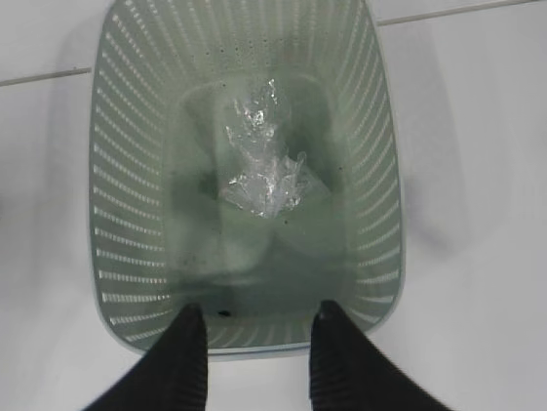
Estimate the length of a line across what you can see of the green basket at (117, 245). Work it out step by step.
Physical span ≈ 15.7 cm
Edges: (89, 178), (401, 178)
Span in pixels = 401 − 89 = 312 px
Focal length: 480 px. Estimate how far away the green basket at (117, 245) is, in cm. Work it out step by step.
Distance = focal length × physical span / span in pixels = 480 × 15.7 / 312 = 24.2 cm
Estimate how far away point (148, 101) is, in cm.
32.2
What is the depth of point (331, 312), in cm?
11.0
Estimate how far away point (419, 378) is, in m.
0.290
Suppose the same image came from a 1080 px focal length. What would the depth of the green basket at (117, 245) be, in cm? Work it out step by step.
Distance = focal length × physical span / span in pixels = 1080 × 15.7 / 312 = 54.3 cm
